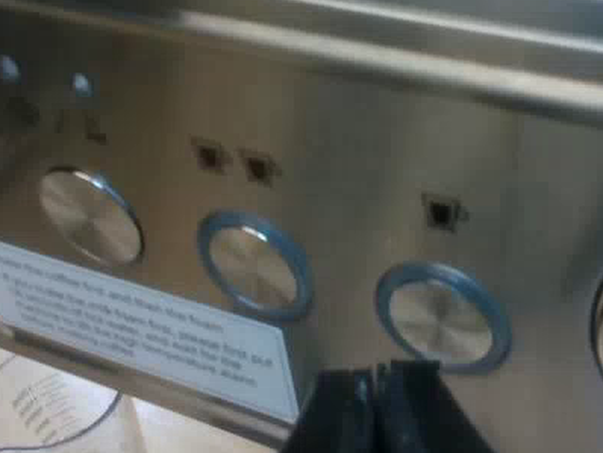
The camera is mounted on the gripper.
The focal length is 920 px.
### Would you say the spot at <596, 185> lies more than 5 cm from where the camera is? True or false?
true

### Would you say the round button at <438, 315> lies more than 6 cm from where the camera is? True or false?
true

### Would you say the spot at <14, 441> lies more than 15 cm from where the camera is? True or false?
true

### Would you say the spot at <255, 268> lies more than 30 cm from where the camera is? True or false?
false

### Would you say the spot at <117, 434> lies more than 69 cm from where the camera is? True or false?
false

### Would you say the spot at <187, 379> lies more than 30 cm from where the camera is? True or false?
false

